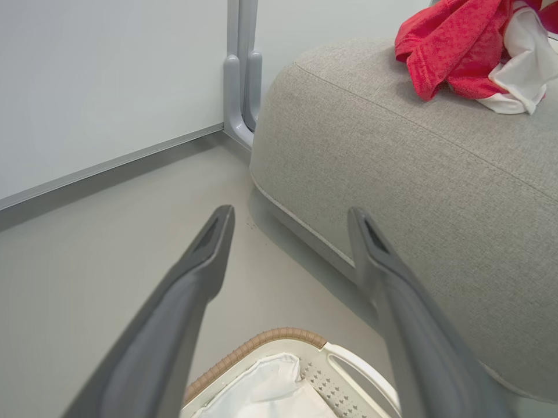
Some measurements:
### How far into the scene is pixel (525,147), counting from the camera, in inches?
11.2 inches from the camera.

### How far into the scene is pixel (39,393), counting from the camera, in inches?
12.5 inches from the camera.

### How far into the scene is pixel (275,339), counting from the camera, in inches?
11.5 inches from the camera.

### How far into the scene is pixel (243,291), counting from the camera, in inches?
18.8 inches from the camera.

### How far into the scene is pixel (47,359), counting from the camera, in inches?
13.3 inches from the camera.

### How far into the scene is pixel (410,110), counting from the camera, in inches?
12.8 inches from the camera.

